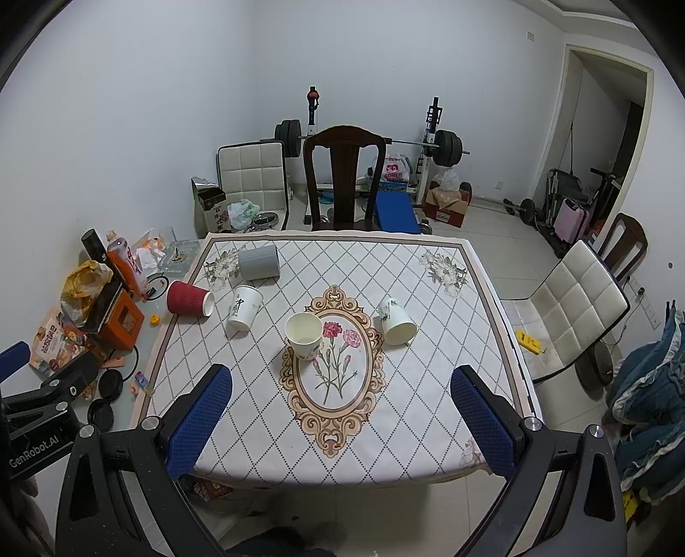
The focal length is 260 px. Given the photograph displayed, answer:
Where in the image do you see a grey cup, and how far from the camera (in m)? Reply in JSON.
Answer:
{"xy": [259, 264], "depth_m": 0.636}

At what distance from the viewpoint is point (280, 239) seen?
0.803 metres

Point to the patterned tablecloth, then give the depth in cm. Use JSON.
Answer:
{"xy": [385, 274], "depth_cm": 71.2}

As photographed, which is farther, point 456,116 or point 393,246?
point 456,116

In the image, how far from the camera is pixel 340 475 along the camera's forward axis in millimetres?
378

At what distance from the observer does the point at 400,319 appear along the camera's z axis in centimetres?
53.0

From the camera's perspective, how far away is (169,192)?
0.887 meters

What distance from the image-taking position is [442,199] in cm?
203.4

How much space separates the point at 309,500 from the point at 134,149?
4.817ft

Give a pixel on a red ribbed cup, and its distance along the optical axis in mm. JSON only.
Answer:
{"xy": [188, 298], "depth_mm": 550}

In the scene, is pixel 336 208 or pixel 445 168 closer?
pixel 336 208

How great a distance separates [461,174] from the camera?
7.595 feet

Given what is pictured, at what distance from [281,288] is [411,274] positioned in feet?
1.158

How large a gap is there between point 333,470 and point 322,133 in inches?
51.68

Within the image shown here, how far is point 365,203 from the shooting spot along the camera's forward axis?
7.131 feet

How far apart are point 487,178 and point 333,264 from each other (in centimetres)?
251.9

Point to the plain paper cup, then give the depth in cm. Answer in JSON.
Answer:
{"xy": [304, 334], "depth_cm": 49.3}

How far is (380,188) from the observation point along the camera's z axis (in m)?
2.045

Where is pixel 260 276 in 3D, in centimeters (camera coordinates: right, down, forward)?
(-20.7, -3.9, 66.2)

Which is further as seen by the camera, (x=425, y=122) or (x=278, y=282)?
(x=425, y=122)

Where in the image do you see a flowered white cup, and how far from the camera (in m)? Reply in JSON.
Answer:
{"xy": [395, 321], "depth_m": 0.527}

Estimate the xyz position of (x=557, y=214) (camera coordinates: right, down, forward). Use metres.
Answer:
(2.350, -0.829, 2.056)
